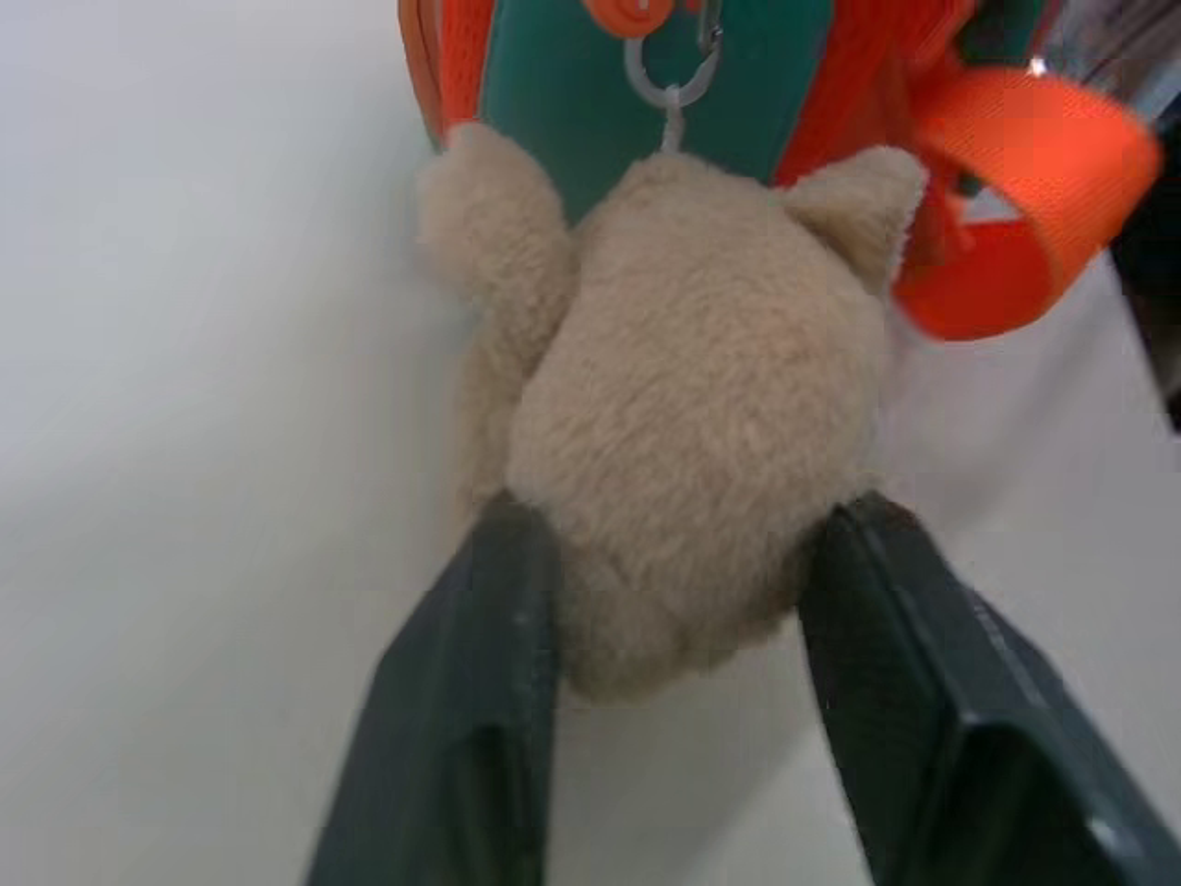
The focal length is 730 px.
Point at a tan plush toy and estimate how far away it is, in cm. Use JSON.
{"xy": [683, 464], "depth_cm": 8.1}
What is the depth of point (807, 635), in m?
0.085
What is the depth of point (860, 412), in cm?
8.7
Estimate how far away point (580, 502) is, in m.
0.083
